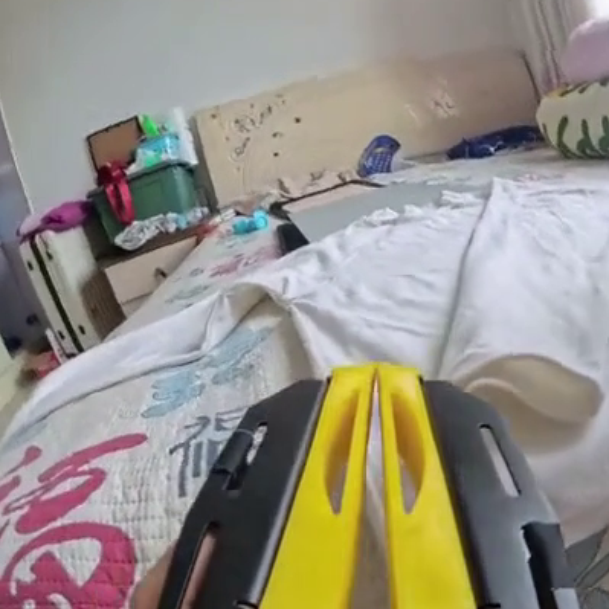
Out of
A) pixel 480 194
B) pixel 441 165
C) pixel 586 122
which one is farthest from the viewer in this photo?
pixel 441 165

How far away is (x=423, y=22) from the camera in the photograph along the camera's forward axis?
351.1 centimetres

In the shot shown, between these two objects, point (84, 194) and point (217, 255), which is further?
point (84, 194)

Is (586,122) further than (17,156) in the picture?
No

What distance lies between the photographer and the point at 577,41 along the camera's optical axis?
2.05m

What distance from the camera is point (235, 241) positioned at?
2.13 metres

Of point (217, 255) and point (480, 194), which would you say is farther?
point (217, 255)

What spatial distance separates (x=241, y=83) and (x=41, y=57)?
6.547 feet

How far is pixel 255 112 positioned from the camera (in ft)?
12.05

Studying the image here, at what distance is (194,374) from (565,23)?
3782 millimetres

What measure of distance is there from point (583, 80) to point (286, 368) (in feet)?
8.62

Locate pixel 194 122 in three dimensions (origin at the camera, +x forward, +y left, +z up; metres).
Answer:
(3.703, 1.017, 1.637)

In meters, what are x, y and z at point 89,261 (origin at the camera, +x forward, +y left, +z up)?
(3.478, 1.842, 0.395)

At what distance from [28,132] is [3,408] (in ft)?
8.29

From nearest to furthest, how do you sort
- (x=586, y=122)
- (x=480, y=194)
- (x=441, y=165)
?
1. (x=480, y=194)
2. (x=586, y=122)
3. (x=441, y=165)

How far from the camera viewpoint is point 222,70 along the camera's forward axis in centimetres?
358.6

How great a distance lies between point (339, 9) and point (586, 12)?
2.11 meters

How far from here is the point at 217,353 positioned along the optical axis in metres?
0.73

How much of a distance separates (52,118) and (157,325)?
3757 millimetres

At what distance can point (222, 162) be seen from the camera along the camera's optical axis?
3738mm

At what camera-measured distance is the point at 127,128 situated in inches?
142.54

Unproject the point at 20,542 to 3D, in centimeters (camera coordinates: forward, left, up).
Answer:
(40.2, 35.0, -26.3)

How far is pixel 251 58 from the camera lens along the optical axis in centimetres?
356.8
